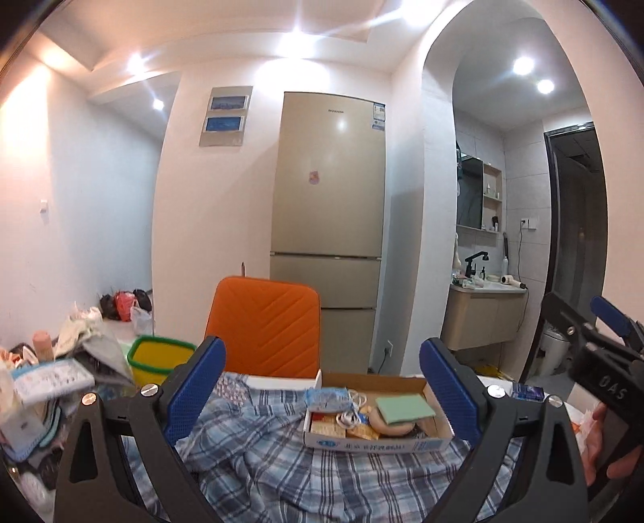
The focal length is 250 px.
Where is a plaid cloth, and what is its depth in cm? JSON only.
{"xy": [253, 469], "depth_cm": 23.7}
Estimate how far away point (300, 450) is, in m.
0.305
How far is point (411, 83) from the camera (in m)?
1.208
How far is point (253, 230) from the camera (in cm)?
153.9
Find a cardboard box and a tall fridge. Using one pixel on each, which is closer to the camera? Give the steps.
Cardboard box: pixel (374, 386), depth ≈ 46.6 cm
Tall fridge: pixel (329, 178), depth ≈ 106.1 cm
Depths: 46.6 < 106.1
Answer: cardboard box
